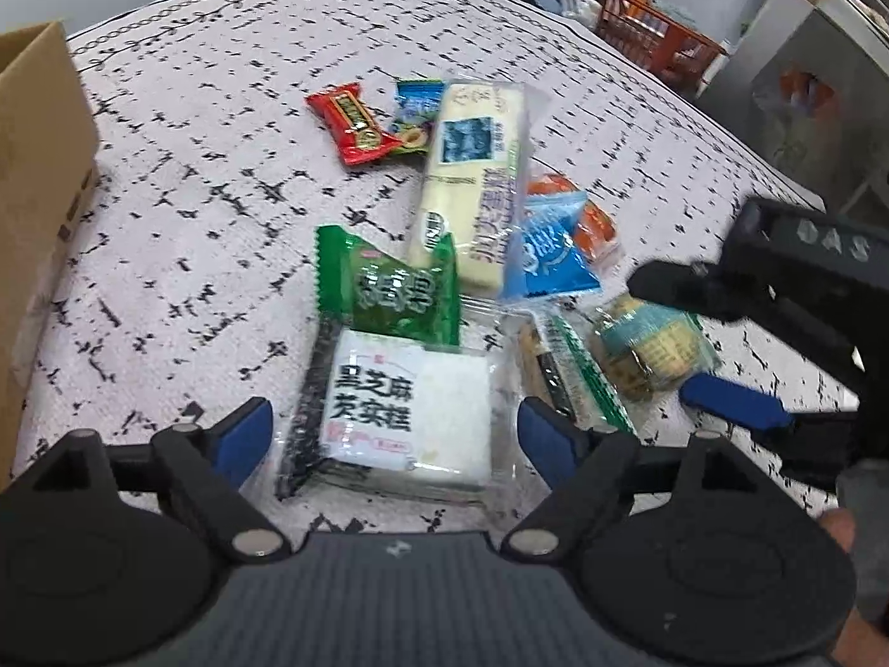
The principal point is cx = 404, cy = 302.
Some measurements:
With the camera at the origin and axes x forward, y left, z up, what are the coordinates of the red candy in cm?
(24.6, 2.4, 9.3)

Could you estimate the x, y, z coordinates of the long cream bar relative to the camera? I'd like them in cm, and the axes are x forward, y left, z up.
(20.0, -3.4, 4.6)

